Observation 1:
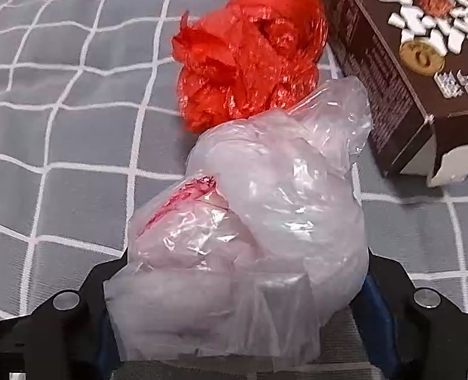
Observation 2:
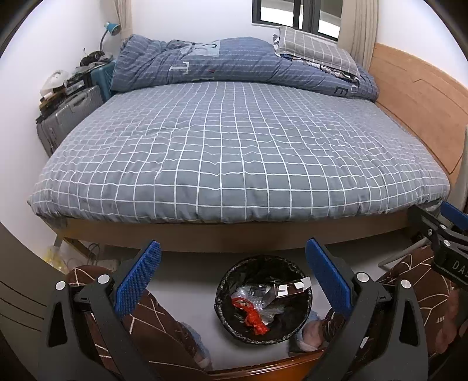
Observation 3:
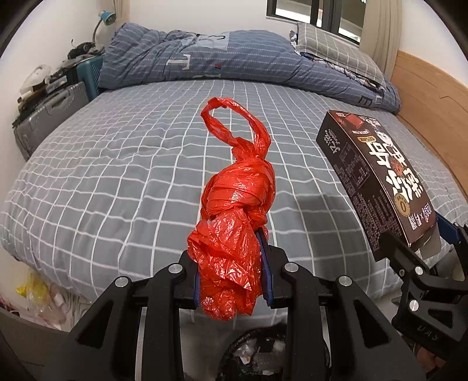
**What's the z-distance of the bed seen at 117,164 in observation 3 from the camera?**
292mm, roughly.

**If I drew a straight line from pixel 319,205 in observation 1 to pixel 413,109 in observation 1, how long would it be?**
Best guess: 74mm.

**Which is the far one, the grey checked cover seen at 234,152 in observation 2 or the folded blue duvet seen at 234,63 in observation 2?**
That would be the folded blue duvet.

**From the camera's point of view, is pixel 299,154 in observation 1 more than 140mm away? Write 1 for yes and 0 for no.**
0

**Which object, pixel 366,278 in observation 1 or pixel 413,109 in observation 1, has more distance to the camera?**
pixel 413,109 in observation 1

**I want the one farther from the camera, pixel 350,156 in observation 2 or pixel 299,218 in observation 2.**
That would be pixel 350,156 in observation 2.

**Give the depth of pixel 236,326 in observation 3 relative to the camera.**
It's roughly 170mm from the lens.

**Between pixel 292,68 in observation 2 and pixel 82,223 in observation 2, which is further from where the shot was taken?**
Pixel 292,68 in observation 2 is the more distant one.

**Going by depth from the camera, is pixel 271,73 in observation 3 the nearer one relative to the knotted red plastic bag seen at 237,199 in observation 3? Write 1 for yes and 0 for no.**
0

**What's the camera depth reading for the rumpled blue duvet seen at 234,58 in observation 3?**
It's 697mm away.

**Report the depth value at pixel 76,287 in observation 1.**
129mm or so.

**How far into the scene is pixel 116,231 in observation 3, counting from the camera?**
That's 202mm.

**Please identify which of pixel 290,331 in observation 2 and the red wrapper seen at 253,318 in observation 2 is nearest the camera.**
Pretty sure it's pixel 290,331 in observation 2.

